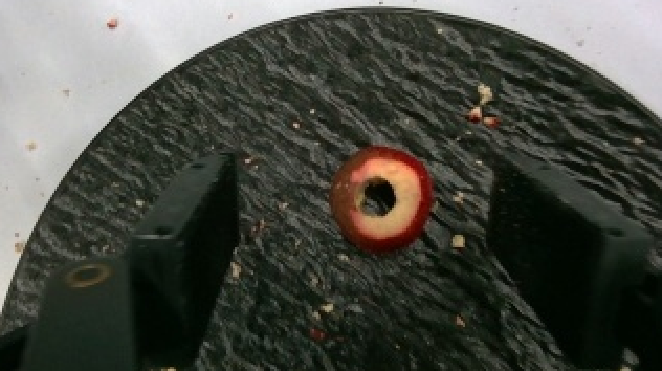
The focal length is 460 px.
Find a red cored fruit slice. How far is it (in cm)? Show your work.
Position in the image: (382, 187)
Edges: (380, 147), (380, 250)
Apparent span = 250 − 147 = 103 px
Physical span ≈ 2.8 cm
Depth = focal length × physical span / apparent span = 460 × 2.8 / 103 = 12.5 cm
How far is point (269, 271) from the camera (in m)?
0.14
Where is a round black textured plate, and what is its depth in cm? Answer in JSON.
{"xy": [332, 82], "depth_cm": 14.2}
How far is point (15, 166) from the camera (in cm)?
16.9
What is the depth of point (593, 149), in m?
0.13
